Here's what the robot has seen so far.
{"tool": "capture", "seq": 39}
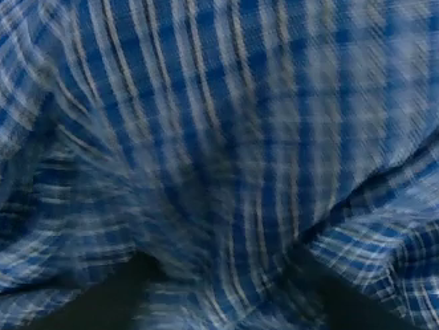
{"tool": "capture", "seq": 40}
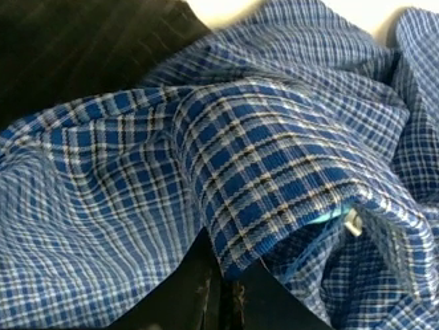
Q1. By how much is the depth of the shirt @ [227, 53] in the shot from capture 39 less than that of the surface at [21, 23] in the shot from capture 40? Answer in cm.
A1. 17.4 cm

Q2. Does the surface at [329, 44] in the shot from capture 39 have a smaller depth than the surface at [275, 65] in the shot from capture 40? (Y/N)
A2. Y

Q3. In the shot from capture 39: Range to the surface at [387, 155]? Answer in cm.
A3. 10.0 cm

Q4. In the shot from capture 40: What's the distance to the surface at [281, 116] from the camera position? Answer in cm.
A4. 12.4 cm

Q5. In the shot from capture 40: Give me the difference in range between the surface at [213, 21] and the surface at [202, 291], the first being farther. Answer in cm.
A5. 23.9 cm

